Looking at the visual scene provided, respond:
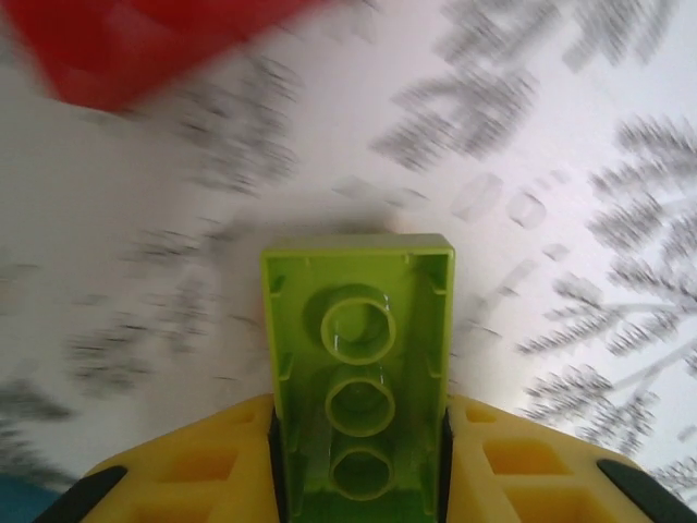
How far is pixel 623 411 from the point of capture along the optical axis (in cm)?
10.3

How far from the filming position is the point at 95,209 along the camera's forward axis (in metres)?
0.09

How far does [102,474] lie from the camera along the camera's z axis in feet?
0.20

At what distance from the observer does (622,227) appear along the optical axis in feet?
0.30

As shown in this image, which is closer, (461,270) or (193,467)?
(193,467)

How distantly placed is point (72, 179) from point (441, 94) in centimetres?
7.9

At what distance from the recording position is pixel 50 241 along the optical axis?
3.61 inches

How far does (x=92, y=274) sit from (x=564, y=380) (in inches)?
4.42

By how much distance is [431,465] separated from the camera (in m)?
0.09

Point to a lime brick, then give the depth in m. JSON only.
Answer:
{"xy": [358, 359], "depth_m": 0.080}

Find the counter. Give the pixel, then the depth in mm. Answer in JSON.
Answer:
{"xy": [567, 163], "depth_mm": 89}

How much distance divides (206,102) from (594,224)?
0.283 ft

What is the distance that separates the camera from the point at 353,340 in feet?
0.28

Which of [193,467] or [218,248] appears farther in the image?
[218,248]

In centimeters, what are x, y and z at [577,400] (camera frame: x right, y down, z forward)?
(5.5, 3.4, 10.2)

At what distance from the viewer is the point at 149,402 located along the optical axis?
10.1cm

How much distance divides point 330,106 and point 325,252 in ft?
0.11

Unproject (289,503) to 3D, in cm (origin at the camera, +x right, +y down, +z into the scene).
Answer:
(-1.3, 4.9, 8.6)
